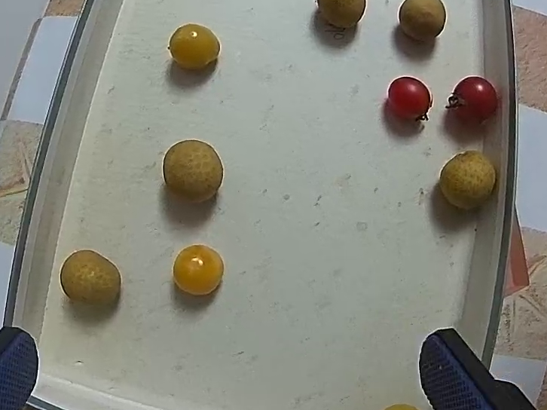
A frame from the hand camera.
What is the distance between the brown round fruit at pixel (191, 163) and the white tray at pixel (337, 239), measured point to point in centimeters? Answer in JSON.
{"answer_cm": 7.5}

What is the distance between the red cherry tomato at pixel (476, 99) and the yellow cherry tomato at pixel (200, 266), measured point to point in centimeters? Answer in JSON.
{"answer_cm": 15.0}

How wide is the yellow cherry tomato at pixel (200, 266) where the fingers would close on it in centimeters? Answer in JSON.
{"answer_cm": 2.1}

